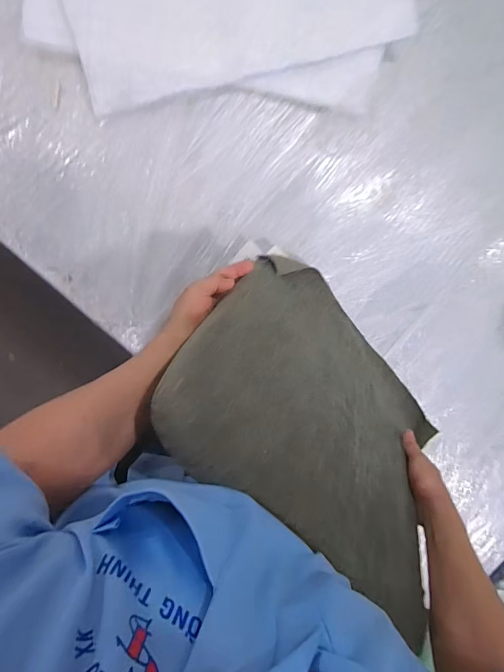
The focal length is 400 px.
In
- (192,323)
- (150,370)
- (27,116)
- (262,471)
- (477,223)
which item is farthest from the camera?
(477,223)

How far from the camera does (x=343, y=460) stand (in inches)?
19.44

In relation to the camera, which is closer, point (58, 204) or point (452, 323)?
point (58, 204)

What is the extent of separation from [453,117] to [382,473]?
636mm

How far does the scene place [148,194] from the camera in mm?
678

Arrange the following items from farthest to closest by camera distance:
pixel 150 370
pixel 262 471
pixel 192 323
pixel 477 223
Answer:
1. pixel 477 223
2. pixel 192 323
3. pixel 150 370
4. pixel 262 471

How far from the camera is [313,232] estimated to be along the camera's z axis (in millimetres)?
727

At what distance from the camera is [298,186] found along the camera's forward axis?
71.4cm

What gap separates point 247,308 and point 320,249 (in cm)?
26.9

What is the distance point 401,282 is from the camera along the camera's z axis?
751mm

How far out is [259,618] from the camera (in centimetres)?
24.0

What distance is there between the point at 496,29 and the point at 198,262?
2.181 feet

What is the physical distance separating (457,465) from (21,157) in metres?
0.967

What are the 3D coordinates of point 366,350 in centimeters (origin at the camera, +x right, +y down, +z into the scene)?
(20.9, 2.7, 73.9)

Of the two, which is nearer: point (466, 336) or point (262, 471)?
point (262, 471)

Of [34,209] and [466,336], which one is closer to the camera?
[34,209]

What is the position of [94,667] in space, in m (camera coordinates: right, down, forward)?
(-0.068, 0.143, 0.174)

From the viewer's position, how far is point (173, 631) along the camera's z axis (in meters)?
0.205

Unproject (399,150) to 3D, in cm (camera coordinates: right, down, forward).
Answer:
(26.7, -33.3, 73.0)

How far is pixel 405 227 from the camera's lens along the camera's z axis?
29.10 inches

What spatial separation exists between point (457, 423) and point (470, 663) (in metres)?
0.449

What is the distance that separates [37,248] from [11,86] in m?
0.259

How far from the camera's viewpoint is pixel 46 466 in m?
0.359
